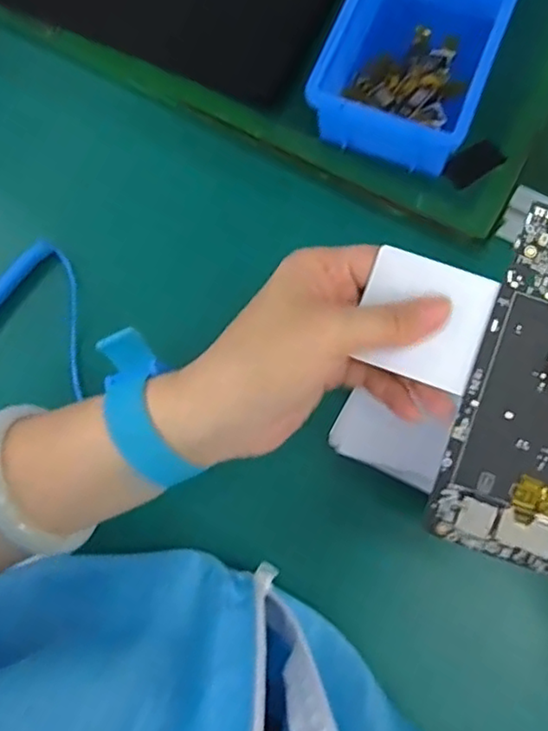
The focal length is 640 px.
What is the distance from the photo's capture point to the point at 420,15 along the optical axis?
16.44 inches

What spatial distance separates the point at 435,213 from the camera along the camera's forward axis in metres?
0.401

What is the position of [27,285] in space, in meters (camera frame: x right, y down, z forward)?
(-0.163, -0.054, 0.436)

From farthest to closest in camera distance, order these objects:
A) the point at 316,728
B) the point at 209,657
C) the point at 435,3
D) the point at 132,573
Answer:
the point at 435,3, the point at 132,573, the point at 209,657, the point at 316,728

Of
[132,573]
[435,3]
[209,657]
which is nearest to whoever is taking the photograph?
[209,657]

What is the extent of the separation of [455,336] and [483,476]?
0.209 feet

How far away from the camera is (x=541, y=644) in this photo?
408 mm

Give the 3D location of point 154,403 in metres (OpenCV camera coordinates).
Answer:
(-0.050, 0.015, 0.279)

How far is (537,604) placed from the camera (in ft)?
1.369

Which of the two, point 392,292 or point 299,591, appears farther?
point 299,591

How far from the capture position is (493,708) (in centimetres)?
41.0

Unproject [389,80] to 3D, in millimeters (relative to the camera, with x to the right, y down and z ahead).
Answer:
(78, -192, 413)

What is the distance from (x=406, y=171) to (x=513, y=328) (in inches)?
6.81

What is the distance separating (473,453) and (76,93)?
51.2 cm

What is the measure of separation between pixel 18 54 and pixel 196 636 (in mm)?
498

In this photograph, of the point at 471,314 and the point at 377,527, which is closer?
the point at 471,314

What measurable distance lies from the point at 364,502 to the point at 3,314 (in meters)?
0.278

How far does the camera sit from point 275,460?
0.462 metres

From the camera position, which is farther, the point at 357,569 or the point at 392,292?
the point at 357,569

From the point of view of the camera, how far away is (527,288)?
27.9 cm

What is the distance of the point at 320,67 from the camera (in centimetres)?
37.3

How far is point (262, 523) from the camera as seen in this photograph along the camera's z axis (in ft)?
1.535

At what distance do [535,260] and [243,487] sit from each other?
0.267 m
